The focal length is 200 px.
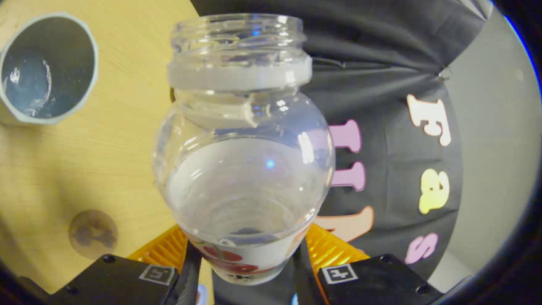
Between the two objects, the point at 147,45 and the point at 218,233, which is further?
the point at 147,45

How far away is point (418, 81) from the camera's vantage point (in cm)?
98.5

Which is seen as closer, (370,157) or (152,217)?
(152,217)

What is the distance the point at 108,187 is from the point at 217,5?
2.803 ft

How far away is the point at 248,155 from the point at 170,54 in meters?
0.494

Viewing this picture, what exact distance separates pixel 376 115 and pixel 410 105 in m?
0.285

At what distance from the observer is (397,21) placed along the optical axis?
64.1 centimetres

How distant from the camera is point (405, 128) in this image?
89.4 centimetres

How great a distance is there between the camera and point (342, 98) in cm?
94.0

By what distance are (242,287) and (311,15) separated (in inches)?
54.58

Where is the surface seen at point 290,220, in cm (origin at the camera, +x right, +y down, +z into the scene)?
(0.8, 2.9, 7.2)

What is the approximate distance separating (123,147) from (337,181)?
2.517 feet

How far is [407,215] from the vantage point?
76.8 cm

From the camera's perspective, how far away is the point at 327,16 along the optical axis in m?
0.702

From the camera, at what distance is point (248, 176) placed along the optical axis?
6.6 cm

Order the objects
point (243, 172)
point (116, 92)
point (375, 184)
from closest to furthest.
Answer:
point (243, 172)
point (116, 92)
point (375, 184)

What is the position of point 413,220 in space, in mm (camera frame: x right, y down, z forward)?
(707, 390, 761)

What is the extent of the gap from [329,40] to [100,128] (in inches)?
42.27

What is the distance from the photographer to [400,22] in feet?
2.103

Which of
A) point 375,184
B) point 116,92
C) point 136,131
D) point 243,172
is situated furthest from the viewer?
point 375,184

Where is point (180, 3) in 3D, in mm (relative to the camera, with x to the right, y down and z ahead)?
(-263, -518, 404)

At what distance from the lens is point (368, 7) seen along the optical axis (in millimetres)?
599

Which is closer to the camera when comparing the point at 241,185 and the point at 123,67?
the point at 241,185
